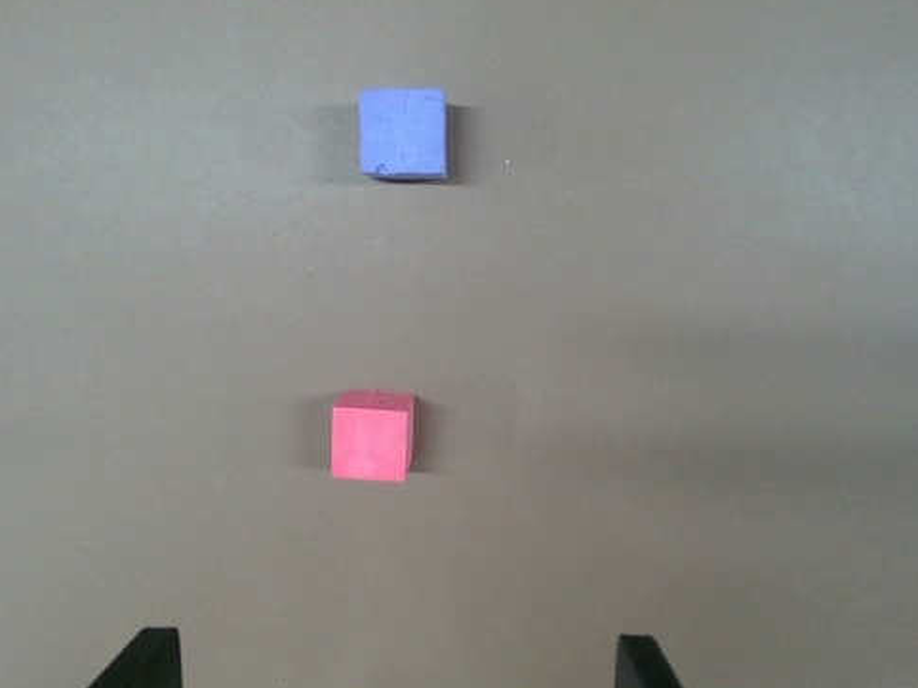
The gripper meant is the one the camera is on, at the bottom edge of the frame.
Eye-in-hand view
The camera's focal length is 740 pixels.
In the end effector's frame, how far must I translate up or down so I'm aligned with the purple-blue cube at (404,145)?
211 mm up
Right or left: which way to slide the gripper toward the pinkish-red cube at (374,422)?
left
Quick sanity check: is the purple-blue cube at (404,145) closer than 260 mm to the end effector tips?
no
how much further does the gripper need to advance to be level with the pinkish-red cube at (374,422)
about 415 mm
